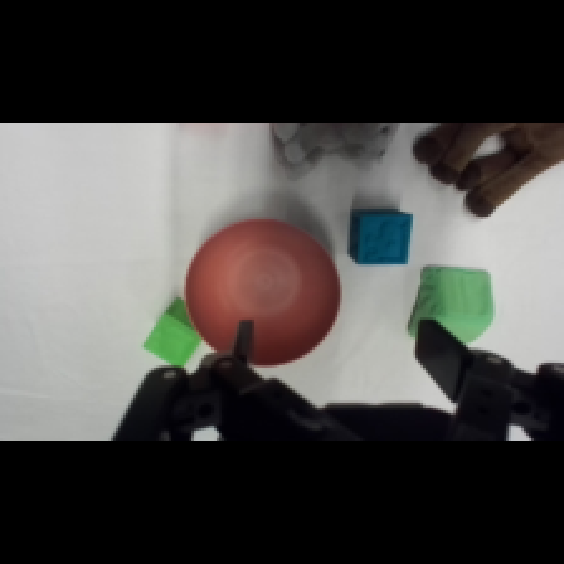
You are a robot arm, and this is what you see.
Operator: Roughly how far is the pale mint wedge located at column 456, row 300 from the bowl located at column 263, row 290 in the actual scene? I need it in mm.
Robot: 239
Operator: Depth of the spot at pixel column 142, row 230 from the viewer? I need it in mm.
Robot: 385
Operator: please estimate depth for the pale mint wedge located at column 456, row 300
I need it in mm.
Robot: 364
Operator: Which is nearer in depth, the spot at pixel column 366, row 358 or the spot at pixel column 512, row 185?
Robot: spot at pixel column 512, row 185
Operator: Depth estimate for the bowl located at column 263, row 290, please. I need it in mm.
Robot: 406
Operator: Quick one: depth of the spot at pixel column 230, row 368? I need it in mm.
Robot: 104
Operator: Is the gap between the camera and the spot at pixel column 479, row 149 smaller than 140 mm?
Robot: No
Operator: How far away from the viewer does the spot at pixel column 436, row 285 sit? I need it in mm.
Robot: 375
